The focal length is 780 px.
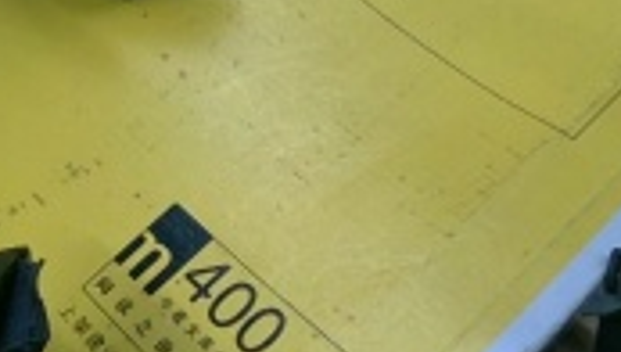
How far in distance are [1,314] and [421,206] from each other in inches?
1.97

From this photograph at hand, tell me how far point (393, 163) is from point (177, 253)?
2.9 cm

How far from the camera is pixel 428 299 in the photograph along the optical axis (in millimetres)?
90

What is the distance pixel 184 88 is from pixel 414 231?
0.128ft

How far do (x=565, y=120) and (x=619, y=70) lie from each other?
1.1cm

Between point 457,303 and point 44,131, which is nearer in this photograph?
point 457,303

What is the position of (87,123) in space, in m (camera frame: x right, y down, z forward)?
(-0.032, -0.007, 0.110)

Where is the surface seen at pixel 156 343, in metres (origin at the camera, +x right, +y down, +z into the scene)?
(-0.019, 0.020, 0.092)

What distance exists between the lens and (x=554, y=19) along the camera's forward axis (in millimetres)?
107

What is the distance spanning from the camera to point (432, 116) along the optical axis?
0.334ft

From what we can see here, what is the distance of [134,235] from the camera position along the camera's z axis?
9.9 cm

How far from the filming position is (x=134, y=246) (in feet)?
0.324

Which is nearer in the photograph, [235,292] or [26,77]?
[235,292]

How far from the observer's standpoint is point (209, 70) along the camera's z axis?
0.364 feet

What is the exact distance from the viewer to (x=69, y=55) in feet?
0.387

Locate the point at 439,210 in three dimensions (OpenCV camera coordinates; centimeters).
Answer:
(1.5, 0.4, 9.5)

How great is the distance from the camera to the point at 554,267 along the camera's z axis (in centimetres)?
9.0

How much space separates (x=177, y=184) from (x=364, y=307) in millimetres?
30

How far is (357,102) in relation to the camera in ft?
0.343
